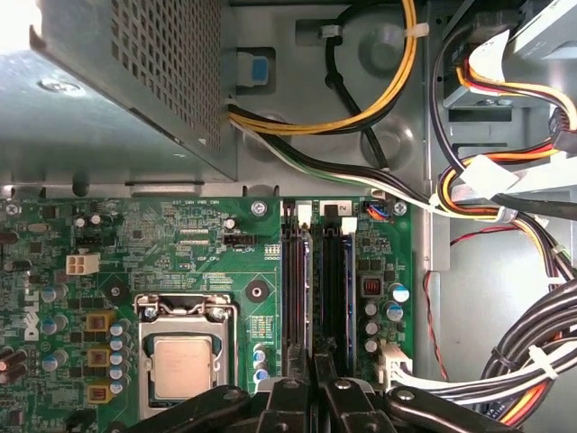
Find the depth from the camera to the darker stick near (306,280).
Around 16.4 cm.
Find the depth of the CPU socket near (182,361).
I'd say 18.0 cm.
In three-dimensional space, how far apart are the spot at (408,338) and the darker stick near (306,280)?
approx 6.2 cm
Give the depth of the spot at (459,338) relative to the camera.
Looks like 19.6 cm.
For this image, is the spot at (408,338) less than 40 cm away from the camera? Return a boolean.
true
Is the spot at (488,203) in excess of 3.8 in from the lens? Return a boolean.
true
